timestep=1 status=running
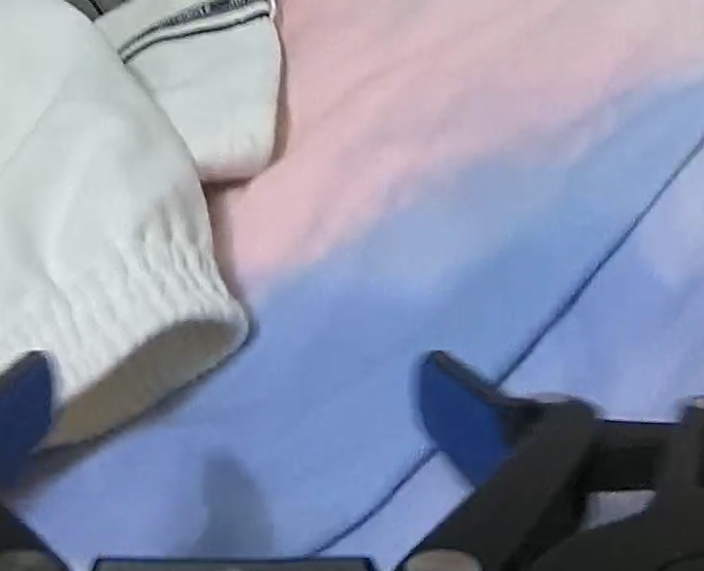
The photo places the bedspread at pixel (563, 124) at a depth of 28.1 centimeters.
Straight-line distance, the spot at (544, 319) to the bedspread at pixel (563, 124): 10.0 centimeters.
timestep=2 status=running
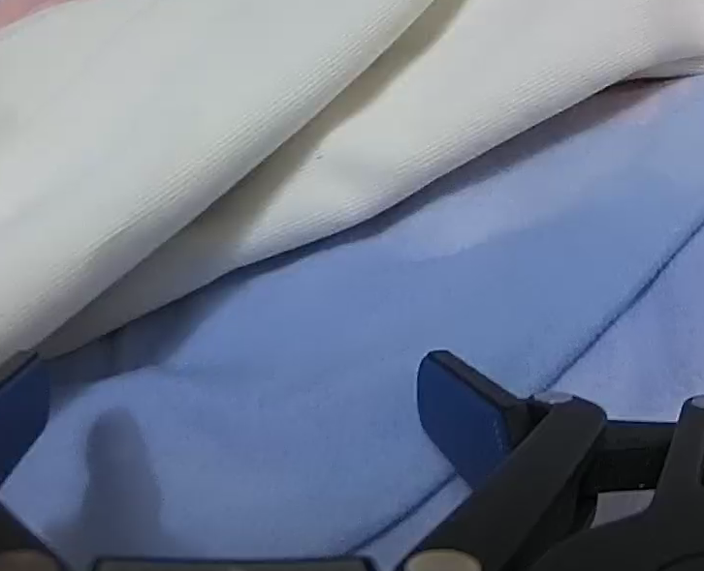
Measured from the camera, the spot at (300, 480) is 16.6 centimeters away.
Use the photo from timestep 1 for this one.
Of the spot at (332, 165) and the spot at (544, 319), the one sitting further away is the spot at (332, 165).
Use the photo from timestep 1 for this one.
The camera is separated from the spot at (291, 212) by 31.3 centimeters.
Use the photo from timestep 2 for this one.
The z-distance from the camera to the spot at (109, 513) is 16.9 centimeters.
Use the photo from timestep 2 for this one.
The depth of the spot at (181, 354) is 20.5 centimeters.
